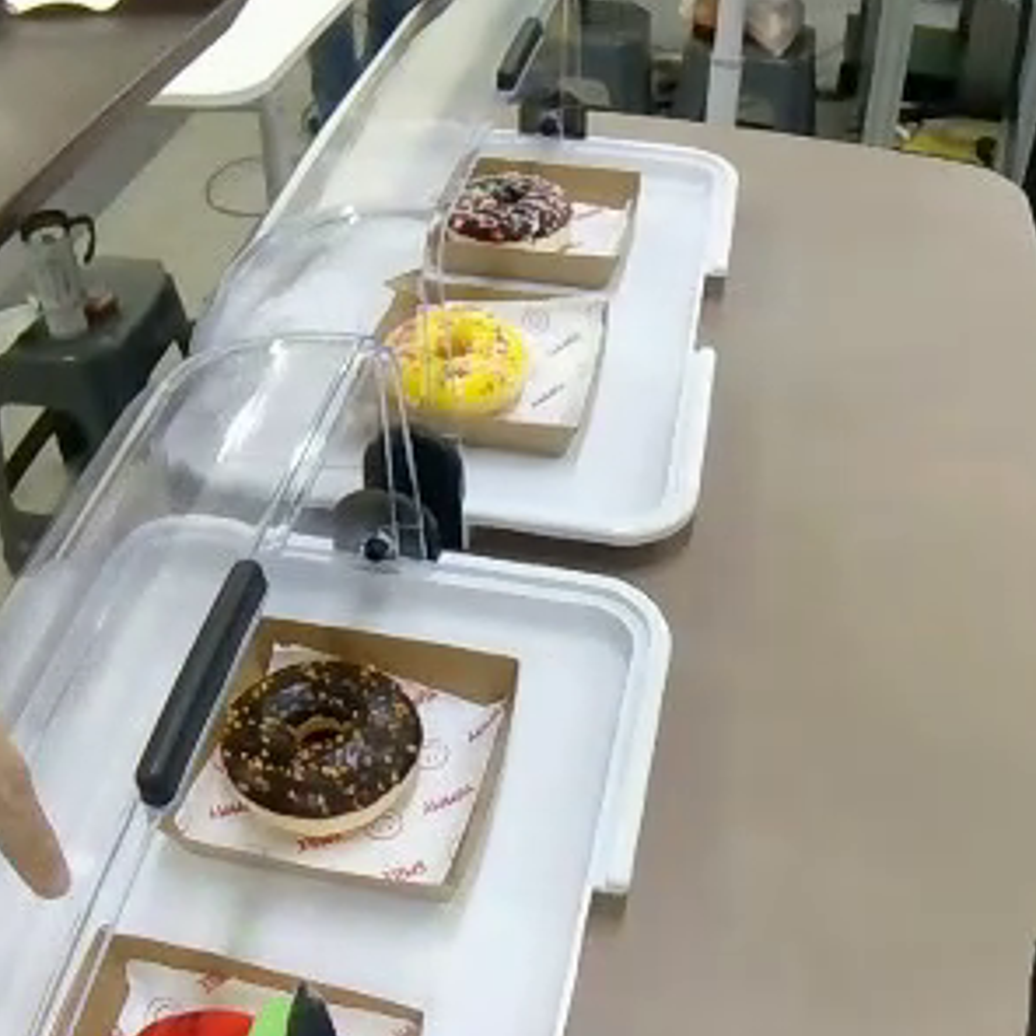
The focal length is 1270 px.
The distance between the lens and the brown cardboard box seen at (596, 187) is 0.942 m.
A gripper closing on the chocolate donut seen at (323, 736) needs an opening of about 0.091 m.
